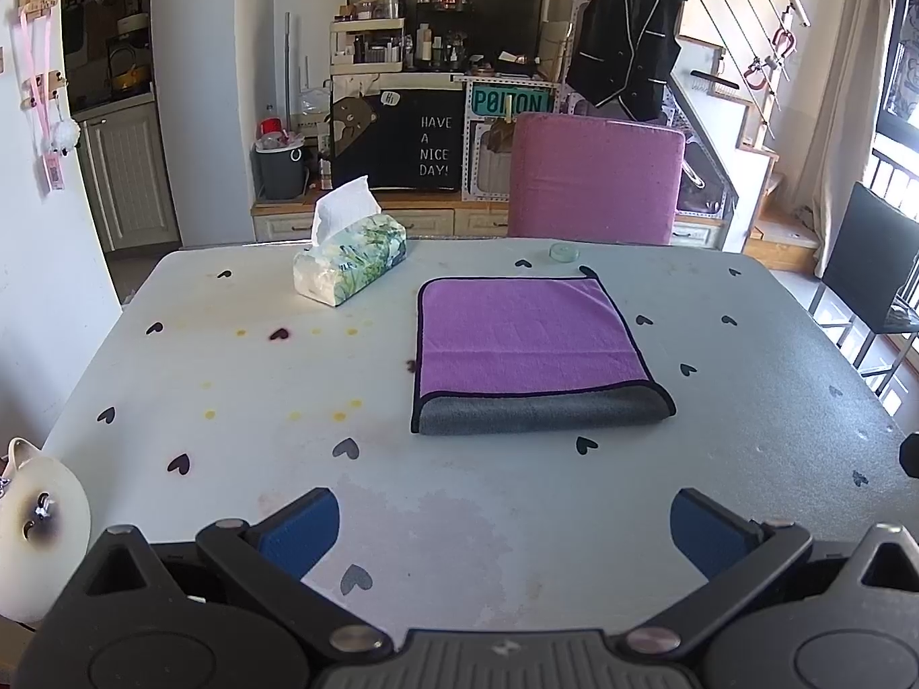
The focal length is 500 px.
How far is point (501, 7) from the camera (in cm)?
200.9
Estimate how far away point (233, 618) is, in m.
0.06
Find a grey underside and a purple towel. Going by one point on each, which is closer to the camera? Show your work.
Grey underside: pixel (627, 406), depth ≈ 56.9 cm
Purple towel: pixel (511, 354), depth ≈ 64.2 cm
Comparison: 56.9 < 64.2
Closer: grey underside
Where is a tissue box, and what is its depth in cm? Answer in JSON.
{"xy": [336, 269], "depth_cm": 66.1}
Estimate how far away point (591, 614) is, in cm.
39.3
